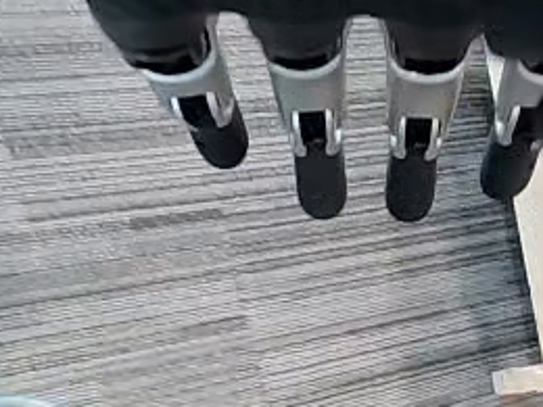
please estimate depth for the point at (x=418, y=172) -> 0.176 metres, roughly.
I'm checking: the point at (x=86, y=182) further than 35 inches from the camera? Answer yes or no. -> no
